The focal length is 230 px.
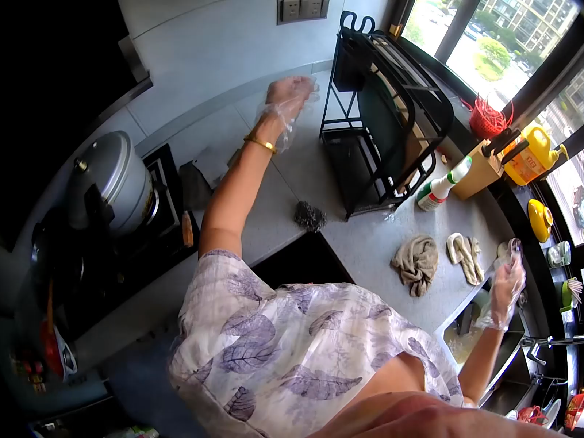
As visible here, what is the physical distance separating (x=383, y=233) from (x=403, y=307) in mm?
216

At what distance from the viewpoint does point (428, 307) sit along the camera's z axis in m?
0.52

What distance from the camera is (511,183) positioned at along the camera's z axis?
48.1cm

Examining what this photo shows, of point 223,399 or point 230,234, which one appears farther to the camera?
point 230,234

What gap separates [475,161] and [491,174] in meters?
0.06

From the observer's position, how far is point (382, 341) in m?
0.20

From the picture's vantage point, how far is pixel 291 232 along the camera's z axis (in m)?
0.59

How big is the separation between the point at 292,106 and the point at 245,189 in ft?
0.49

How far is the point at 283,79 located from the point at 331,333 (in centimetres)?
37.5

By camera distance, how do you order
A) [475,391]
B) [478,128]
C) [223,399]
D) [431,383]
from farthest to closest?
[478,128] > [475,391] > [431,383] > [223,399]

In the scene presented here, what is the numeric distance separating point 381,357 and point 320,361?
0.218 ft

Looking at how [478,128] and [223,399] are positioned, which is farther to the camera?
[478,128]

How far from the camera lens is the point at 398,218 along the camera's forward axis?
60.6cm

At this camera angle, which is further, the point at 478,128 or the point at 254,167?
the point at 478,128

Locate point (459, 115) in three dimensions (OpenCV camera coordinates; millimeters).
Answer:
(575, -385, 572)

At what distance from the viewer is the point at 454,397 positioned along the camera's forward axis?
0.555 ft

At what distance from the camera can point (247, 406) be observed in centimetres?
11.5

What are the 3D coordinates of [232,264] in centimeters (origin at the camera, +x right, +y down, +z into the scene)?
(-7.5, 5.7, 27.4)

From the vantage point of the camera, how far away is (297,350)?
177 mm

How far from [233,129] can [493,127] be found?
35.46 inches

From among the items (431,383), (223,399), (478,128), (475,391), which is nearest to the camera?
(223,399)

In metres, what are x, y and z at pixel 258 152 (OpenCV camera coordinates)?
(-0.053, -0.103, 0.335)

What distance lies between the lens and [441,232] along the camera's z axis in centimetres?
59.1
